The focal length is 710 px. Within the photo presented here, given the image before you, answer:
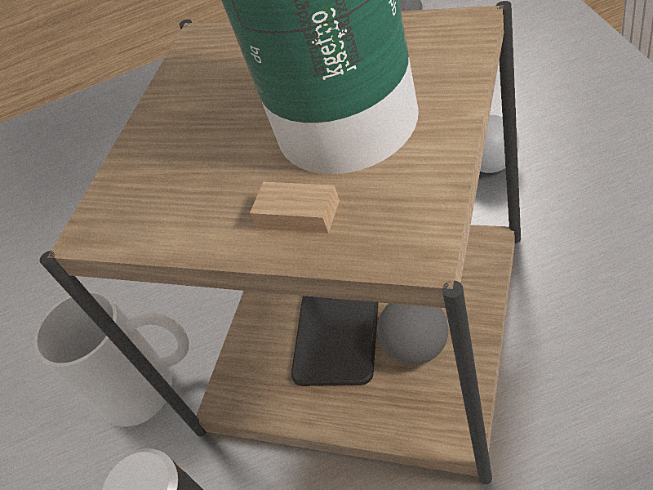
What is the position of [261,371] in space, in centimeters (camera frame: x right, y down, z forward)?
(-5.6, 10.9, 61.2)

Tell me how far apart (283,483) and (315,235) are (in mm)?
268

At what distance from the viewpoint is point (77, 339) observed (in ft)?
2.031

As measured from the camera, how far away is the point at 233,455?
58.9 centimetres

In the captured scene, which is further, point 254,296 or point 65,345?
point 254,296

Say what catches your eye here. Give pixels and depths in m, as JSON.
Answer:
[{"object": "block", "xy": [295, 207], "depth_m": 0.381}, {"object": "ball", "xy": [412, 332], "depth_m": 0.541}, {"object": "mug", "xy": [106, 363], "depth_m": 0.561}]

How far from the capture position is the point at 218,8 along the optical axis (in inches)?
99.11

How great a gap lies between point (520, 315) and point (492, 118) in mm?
198

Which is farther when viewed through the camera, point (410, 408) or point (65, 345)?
point (65, 345)

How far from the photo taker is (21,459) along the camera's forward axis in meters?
0.636

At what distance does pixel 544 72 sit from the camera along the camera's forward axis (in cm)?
78.8

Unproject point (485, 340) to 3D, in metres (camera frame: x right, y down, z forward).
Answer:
(0.130, 0.079, 0.580)

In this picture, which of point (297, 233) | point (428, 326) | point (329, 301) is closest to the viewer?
point (297, 233)

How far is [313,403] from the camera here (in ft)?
1.908

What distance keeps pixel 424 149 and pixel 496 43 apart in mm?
99

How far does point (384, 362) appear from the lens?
59.0cm

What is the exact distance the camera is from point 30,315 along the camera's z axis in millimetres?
743

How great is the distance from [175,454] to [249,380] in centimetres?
8.8
